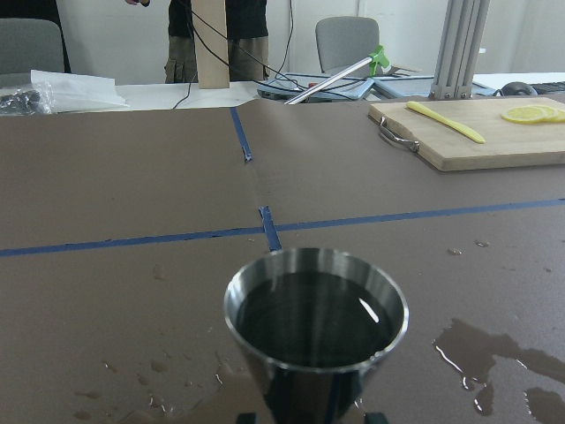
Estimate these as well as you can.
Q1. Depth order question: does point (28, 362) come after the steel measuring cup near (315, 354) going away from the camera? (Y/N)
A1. Y

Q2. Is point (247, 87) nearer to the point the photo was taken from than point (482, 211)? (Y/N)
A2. N

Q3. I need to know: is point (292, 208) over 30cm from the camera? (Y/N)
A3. Y

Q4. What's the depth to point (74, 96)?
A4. approx. 101.1cm

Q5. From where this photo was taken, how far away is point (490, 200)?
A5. approx. 41.2cm

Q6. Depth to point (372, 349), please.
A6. approx. 13.5cm

